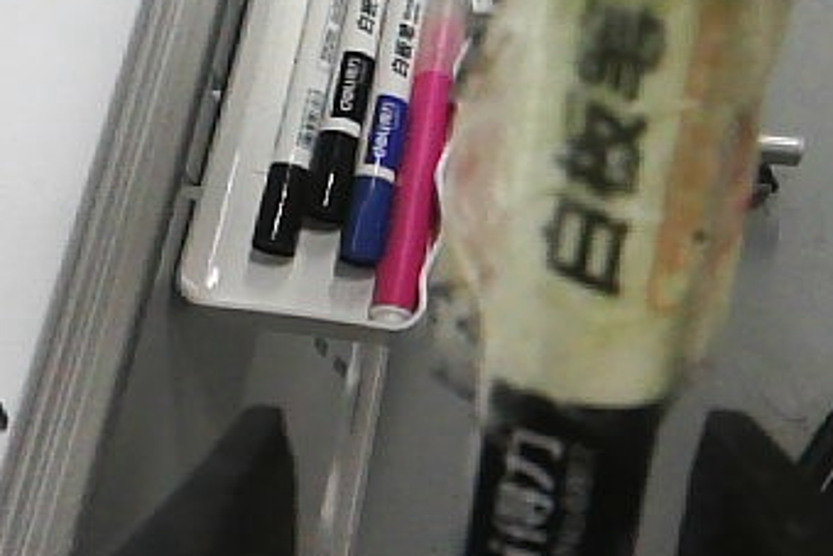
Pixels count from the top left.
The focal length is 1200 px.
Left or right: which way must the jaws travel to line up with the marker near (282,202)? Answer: Left.
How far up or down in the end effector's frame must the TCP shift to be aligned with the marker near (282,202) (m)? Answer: 0.096m down.
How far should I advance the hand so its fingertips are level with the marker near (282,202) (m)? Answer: 0.301m.
